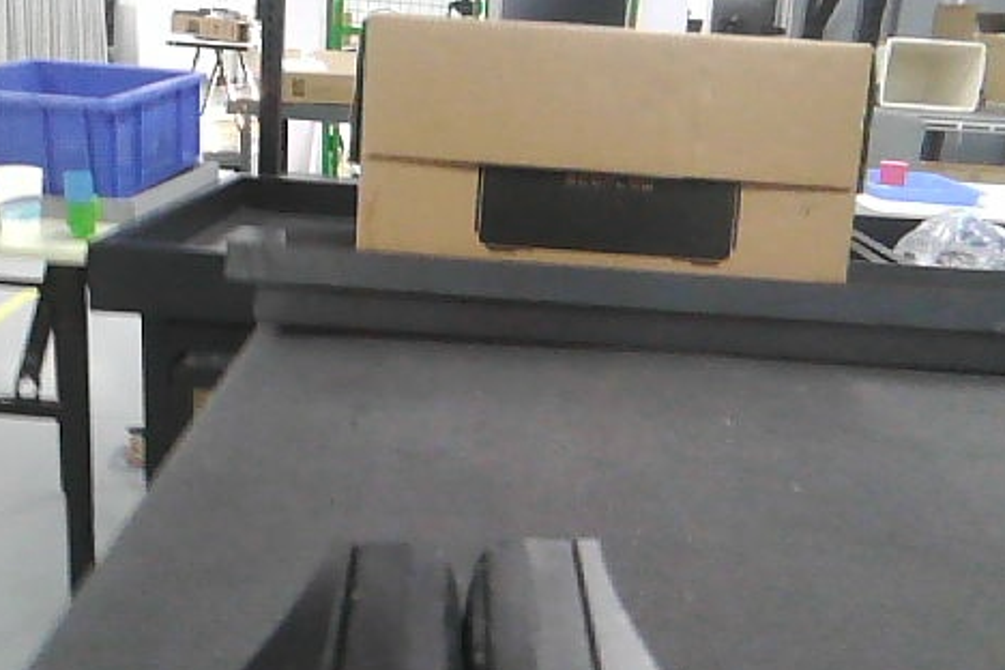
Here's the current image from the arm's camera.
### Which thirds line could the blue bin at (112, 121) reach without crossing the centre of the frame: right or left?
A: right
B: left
B

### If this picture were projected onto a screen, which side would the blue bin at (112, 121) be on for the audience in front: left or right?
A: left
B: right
A

